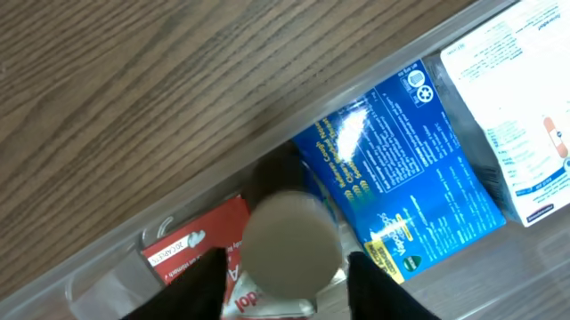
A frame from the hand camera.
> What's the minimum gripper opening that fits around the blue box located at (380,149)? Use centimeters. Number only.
7.2
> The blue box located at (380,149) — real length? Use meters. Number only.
0.106
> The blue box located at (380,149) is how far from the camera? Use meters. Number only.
0.156
